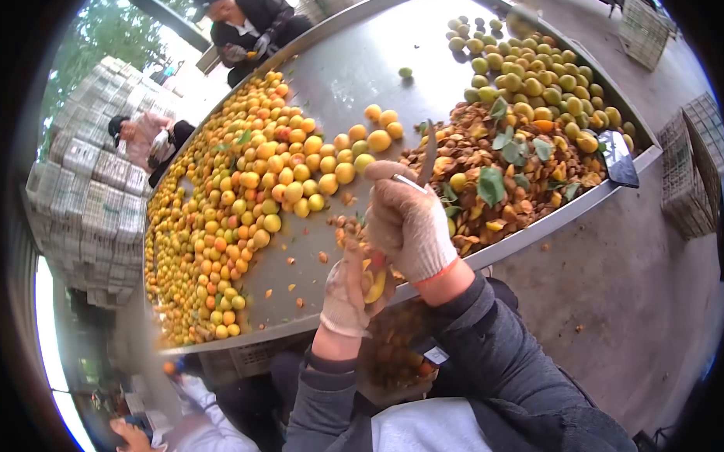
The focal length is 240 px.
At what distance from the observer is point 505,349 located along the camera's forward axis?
0.710 feet

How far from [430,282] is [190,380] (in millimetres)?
875

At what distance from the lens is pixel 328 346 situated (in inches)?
10.47

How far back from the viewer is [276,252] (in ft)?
1.88

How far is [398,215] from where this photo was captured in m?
0.23

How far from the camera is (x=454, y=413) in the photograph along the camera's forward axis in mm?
228

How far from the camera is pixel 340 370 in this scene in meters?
0.28

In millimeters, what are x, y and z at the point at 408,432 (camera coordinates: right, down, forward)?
(54, 254, 207)

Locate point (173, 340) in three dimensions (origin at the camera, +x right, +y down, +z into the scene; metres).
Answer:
(-0.873, 0.516, 0.740)

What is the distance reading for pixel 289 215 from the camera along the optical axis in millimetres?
563

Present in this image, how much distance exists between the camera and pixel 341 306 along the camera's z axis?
0.854 feet

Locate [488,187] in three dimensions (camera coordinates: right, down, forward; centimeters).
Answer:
(19.2, -6.0, 32.4)

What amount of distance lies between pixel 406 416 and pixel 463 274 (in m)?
0.22

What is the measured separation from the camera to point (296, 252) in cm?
54.7
